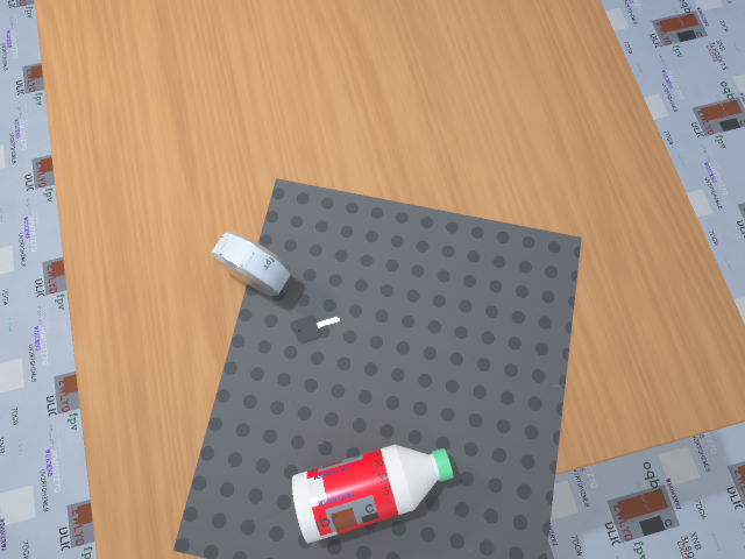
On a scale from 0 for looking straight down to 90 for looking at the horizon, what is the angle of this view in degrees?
15

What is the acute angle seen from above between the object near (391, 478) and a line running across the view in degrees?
16

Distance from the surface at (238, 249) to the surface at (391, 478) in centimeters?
27.3

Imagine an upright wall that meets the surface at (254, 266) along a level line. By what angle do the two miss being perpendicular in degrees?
24

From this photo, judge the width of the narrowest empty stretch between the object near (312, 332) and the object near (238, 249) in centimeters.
3.8

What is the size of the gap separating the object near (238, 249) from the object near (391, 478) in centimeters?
18.7

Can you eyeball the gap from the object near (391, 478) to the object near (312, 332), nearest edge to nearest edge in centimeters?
13.6

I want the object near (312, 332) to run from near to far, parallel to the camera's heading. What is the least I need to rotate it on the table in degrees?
72

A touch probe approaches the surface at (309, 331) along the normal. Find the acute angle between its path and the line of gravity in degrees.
0

